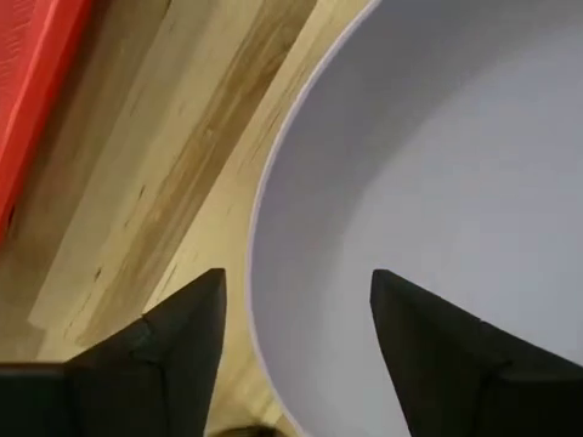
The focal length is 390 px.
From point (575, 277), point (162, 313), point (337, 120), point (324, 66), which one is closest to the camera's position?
point (162, 313)

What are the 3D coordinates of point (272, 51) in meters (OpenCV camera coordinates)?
(-0.007, -0.062, 0.145)

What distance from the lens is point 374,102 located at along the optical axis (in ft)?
0.50

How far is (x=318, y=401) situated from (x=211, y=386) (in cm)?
8.6

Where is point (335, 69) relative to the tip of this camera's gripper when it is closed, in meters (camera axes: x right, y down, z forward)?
(0.010, -0.066, 0.012)

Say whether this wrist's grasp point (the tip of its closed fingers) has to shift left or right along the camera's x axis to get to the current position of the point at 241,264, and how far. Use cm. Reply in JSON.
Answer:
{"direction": "left", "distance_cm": 2.6}

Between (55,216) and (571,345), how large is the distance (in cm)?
25.5

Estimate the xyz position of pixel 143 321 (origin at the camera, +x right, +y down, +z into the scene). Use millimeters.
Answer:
(-28, 19, 73)

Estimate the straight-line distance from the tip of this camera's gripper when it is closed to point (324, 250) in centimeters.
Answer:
6.7

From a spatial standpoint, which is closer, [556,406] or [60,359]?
[556,406]

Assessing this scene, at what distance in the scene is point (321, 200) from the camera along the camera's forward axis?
16.4cm

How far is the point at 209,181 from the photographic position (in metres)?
0.16

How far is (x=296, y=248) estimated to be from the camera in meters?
0.16

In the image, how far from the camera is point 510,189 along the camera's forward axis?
17.2 centimetres

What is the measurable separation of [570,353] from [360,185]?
0.15 metres

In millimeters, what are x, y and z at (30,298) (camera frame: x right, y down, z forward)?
(-120, 37, 173)

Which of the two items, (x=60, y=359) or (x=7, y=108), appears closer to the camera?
(x=7, y=108)

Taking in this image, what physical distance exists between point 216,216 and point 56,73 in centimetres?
7.8

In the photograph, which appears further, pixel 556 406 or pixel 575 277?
pixel 575 277

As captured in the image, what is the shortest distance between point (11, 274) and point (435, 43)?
201mm

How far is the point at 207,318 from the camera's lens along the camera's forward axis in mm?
86

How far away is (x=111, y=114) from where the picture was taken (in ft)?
0.49

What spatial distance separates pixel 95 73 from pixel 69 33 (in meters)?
0.02

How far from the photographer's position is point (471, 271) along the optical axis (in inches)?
7.30

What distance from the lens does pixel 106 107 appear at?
0.15m

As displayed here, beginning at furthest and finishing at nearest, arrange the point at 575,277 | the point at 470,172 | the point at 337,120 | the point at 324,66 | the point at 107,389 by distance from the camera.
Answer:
the point at 575,277 > the point at 470,172 > the point at 337,120 > the point at 324,66 > the point at 107,389

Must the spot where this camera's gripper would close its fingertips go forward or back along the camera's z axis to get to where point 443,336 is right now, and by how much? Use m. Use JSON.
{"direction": "back", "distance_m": 0.035}
